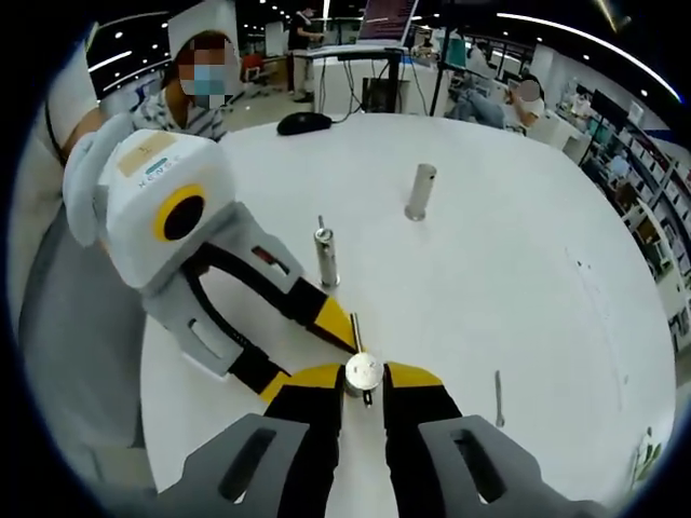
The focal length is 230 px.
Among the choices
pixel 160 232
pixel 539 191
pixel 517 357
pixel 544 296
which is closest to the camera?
pixel 160 232

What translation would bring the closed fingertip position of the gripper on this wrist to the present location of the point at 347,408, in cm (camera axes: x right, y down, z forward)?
(-1.1, 4.3, 1.7)

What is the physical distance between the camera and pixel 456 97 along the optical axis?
167.3 cm

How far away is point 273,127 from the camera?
40.8 centimetres

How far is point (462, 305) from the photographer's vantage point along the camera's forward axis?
192 millimetres

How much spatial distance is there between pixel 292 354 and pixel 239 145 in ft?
1.344

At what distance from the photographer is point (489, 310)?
0.189 meters

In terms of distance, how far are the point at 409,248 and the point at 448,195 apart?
11.8 centimetres

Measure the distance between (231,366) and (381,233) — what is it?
18.7 centimetres

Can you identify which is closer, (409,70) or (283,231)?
(283,231)

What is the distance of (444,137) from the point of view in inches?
15.85

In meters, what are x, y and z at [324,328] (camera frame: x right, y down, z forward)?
(-0.019, 0.039, 0.132)

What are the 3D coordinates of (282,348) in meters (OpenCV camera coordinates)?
(-0.059, 0.067, 0.166)

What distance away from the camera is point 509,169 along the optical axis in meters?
0.355

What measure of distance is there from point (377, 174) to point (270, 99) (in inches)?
155.40

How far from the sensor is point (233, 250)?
4.67 inches

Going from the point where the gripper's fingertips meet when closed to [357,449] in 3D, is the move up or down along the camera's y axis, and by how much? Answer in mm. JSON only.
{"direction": "down", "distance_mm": 70}

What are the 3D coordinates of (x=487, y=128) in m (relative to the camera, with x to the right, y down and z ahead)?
(0.375, -0.386, 0.493)

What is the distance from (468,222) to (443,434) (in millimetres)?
256

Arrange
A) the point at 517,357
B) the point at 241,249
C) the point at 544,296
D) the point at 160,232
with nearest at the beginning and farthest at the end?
the point at 160,232 → the point at 241,249 → the point at 517,357 → the point at 544,296

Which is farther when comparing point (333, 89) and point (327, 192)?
point (333, 89)

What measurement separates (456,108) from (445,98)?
0.654 feet

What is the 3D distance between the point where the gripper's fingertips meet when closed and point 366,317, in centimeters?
6.1

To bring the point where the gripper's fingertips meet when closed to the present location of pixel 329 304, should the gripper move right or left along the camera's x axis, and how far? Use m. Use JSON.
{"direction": "left", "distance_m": 0.020}

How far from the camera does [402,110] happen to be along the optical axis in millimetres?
1681

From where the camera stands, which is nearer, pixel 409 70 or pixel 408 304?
pixel 408 304

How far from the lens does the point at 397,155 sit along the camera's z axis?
336mm
